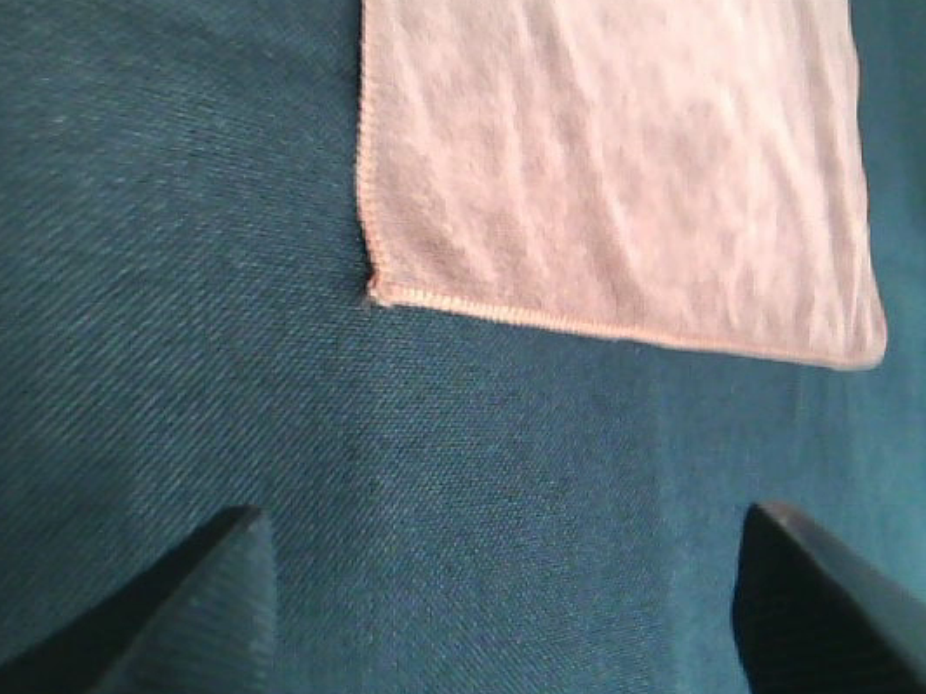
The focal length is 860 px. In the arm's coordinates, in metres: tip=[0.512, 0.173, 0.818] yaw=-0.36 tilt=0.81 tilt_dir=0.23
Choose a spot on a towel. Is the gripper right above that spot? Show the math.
Towel: at (611, 153)
Spot straight below the gripper: (204, 493)
Gap right in the image ≈ 0.156 m
Gap up in the image ≈ 0.111 m
Image right, in the arm's axes = (cos(yaw), sin(yaw)) = (cos(-0.36), sin(-0.36)) = (0.936, -0.352)
Image up, in the arm's axes = (-sin(yaw), cos(yaw)) = (0.352, 0.936)
Move = gap right × image right + gap up × image up = 0.156 × (0.936, -0.352) + 0.111 × (0.352, 0.936) = (0.185, 0.049) m
Goal = tip + move = (0.512, 0.173) + (0.185, 0.049) = (0.697, 0.222) m
Length of the move = √(0.185² + 0.049²) = 0.191 m
Lined up (within 0.02 m)? 0.191 ≥ 0.02, so no
